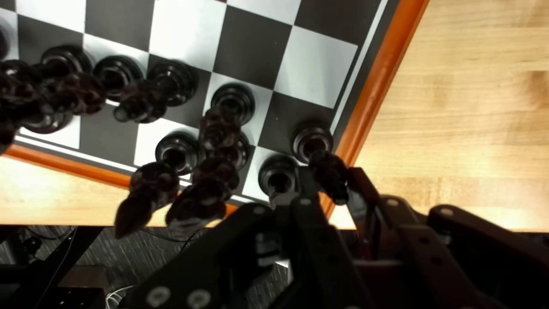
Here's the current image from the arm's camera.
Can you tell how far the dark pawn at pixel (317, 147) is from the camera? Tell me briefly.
About 0.197 m.
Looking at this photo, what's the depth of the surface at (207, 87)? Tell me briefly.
0.199 m or so.
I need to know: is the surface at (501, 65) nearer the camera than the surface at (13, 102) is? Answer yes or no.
no
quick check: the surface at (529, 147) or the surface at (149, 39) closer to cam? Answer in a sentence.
I'd say the surface at (149, 39).
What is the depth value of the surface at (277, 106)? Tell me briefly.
About 0.201 m.
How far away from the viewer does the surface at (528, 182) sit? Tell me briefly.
About 0.236 m.
